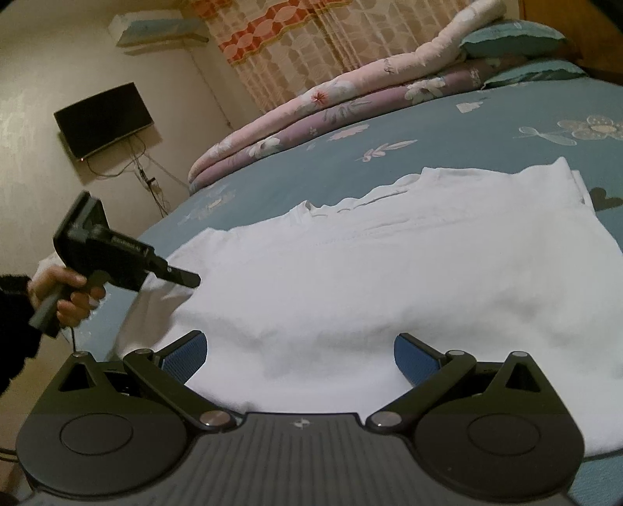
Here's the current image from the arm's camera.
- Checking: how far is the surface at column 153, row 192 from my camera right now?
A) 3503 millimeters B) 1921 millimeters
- B
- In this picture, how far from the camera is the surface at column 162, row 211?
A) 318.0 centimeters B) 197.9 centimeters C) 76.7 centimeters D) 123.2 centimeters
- B
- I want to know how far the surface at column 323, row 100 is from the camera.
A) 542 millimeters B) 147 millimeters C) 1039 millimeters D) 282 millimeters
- C
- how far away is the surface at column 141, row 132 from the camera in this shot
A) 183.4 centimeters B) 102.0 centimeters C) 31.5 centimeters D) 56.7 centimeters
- A
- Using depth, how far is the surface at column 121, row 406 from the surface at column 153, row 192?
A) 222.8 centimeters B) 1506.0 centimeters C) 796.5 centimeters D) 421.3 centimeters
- A
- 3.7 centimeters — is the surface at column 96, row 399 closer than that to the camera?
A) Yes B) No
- B
